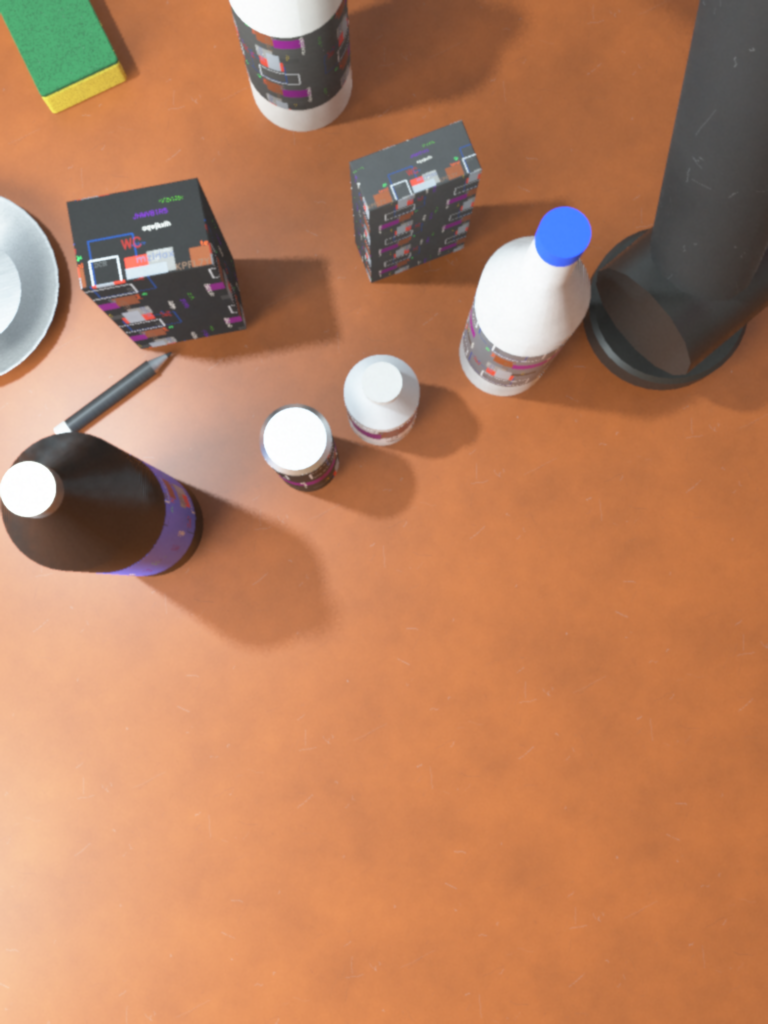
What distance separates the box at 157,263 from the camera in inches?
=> 28.3 inches.
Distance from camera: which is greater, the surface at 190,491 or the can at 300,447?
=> The surface at 190,491.
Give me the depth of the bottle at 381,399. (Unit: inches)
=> 30.1 inches.
